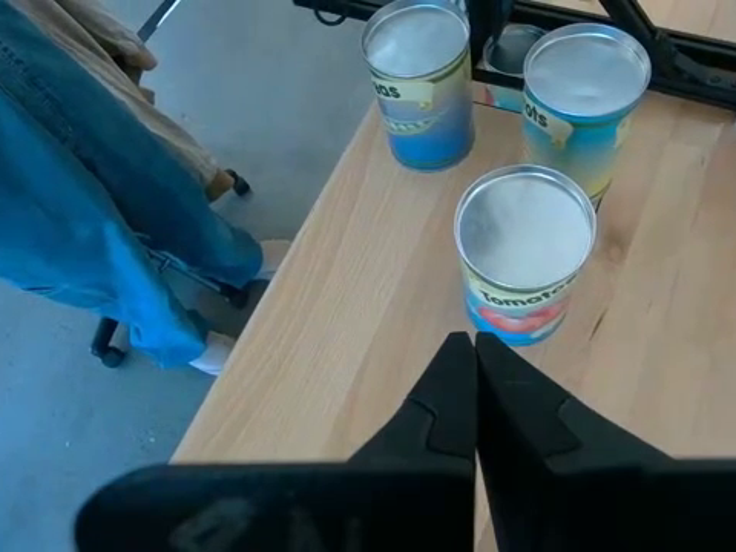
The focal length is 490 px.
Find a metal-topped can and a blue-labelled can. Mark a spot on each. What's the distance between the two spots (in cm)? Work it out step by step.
Metal-topped can: pixel (523, 216), depth ≈ 24.1 cm
Blue-labelled can: pixel (414, 37), depth ≈ 28.5 cm
Difference in the image plane ≈ 12.2 cm
Depth difference = 28.5 − 24.1 = 4.4 cm
Straight-line distance = √(difference in the image plane² + depth difference²) = √(12.2² + 4.4²) = 13.0 cm
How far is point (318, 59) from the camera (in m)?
1.734
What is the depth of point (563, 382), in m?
0.440
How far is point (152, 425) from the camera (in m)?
1.323
